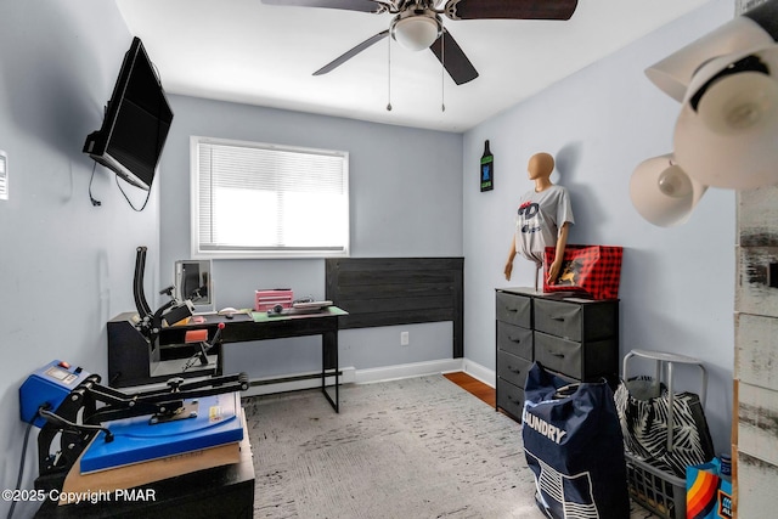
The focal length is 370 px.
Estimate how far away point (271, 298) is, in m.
3.029
